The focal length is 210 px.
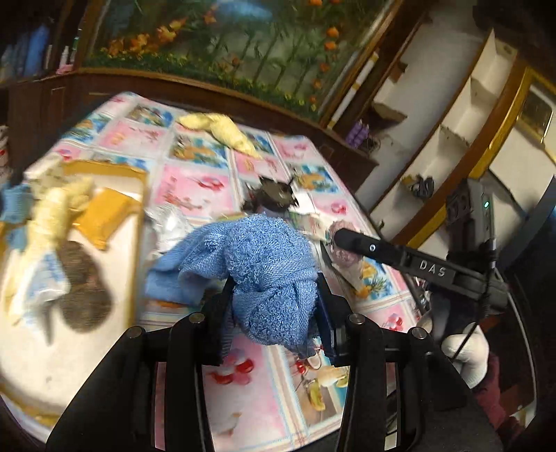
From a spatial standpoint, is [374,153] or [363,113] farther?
[374,153]

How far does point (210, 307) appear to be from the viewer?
0.288 ft

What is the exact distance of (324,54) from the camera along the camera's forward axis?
1.080 m

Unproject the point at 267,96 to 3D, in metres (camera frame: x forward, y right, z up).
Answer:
(1.225, -0.054, 0.861)

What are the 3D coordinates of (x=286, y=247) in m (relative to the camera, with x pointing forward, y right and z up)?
(0.108, 0.005, -0.010)

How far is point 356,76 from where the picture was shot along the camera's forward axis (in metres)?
1.175

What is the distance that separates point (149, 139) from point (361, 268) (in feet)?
1.579

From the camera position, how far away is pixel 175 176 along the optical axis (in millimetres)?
326

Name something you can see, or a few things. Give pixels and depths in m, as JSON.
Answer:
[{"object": "crumpled blue terry towel", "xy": [264, 278], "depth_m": 0.096}, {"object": "yellow-rimmed tray", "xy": [108, 171], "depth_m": 0.216}]

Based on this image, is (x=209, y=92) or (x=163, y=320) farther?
(x=209, y=92)

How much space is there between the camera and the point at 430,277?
11.8cm

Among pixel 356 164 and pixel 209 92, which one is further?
pixel 356 164

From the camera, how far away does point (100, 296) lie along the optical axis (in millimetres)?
133

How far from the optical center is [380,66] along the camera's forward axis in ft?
3.824

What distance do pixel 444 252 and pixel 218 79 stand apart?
5.891ft

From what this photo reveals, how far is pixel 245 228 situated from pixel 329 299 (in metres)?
0.058

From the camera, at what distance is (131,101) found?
0.418m

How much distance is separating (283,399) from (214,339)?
0.165m
